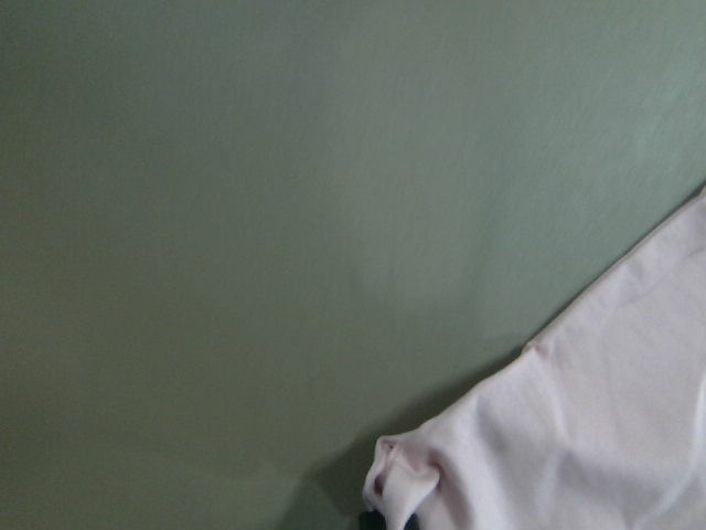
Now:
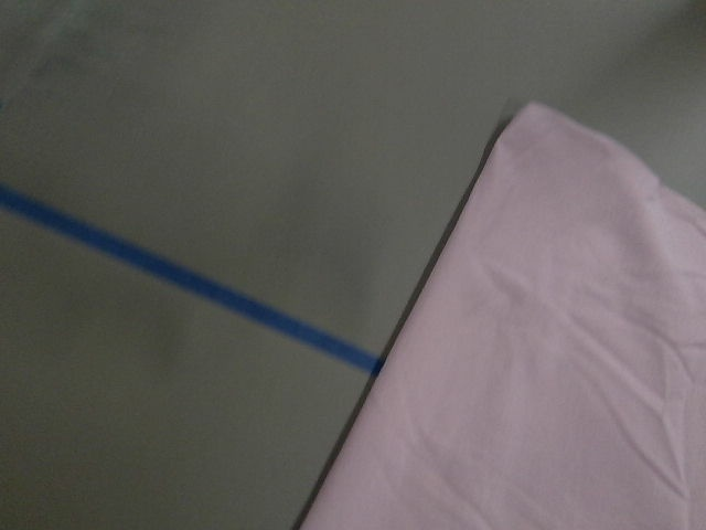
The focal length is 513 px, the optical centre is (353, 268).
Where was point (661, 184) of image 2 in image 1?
out of view
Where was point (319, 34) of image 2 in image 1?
out of view
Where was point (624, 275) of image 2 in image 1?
out of view
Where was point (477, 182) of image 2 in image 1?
out of view
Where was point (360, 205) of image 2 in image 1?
out of view
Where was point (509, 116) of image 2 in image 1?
out of view
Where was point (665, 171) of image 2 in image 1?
out of view
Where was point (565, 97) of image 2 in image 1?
out of view
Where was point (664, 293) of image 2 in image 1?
out of view
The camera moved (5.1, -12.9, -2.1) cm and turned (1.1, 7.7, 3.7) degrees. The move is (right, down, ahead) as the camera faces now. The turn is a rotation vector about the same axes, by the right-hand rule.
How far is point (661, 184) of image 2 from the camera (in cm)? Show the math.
In image 1: out of view, so can't triangulate
Depth by eye ≈ 30.6 cm
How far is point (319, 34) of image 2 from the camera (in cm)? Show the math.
In image 1: out of view, so can't triangulate
Depth by eye ≈ 27.6 cm
